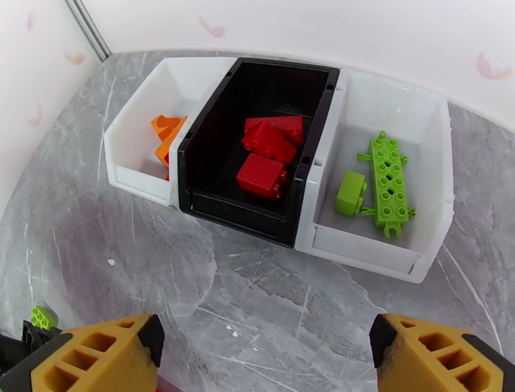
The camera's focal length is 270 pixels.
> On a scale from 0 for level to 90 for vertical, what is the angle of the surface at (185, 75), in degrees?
88°
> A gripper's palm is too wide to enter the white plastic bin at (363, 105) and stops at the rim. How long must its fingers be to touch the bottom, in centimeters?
8 centimeters
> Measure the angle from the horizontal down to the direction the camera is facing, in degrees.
61°
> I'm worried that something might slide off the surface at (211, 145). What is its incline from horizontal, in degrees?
89°
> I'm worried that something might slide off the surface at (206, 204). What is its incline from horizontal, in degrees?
50°
